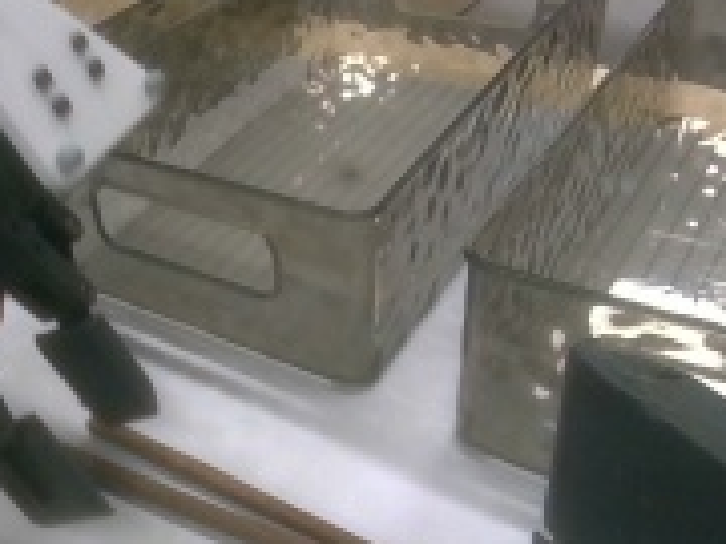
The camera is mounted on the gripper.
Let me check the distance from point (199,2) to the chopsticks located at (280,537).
about 309 millimeters
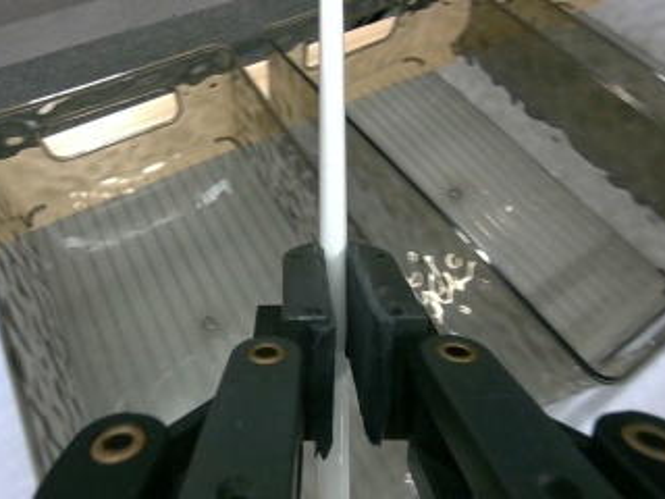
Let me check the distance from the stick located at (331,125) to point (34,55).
about 1574 millimeters
